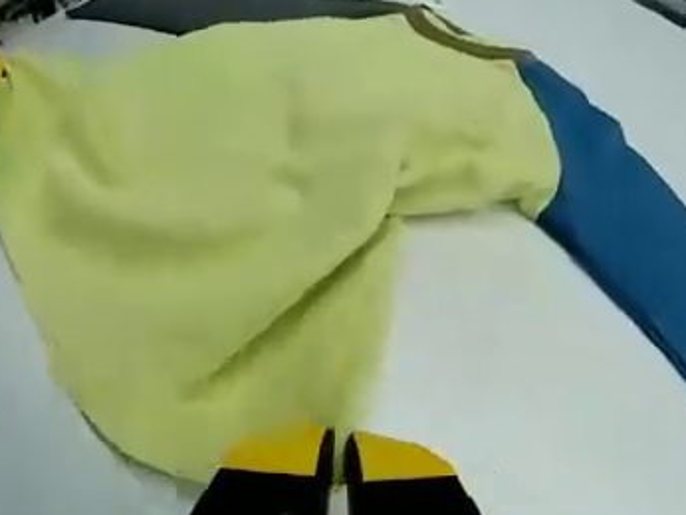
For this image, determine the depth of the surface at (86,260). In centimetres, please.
17.9 centimeters

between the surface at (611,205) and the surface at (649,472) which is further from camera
the surface at (611,205)

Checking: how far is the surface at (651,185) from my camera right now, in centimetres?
23.5 centimeters

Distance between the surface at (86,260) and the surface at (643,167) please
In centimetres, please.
36.1 centimeters

